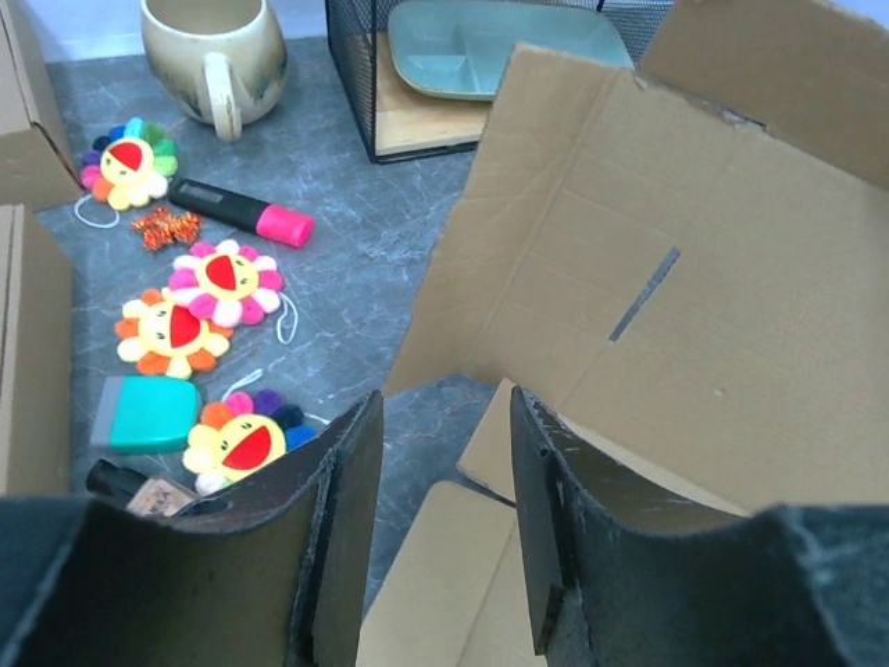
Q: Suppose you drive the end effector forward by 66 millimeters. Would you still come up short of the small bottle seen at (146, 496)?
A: Nope
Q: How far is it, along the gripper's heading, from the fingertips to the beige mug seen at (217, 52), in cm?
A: Roughly 31.0 centimeters
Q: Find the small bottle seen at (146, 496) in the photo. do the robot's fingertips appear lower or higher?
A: Higher
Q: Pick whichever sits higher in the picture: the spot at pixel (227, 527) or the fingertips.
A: The fingertips
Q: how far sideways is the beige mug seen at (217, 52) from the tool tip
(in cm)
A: Left: 16.1 centimeters
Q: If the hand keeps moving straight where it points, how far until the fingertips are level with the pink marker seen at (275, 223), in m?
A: Roughly 0.230 meters
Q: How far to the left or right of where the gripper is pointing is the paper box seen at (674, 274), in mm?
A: Right: 107 millimeters
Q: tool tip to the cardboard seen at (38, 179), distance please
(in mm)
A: Roughly 383 millimeters
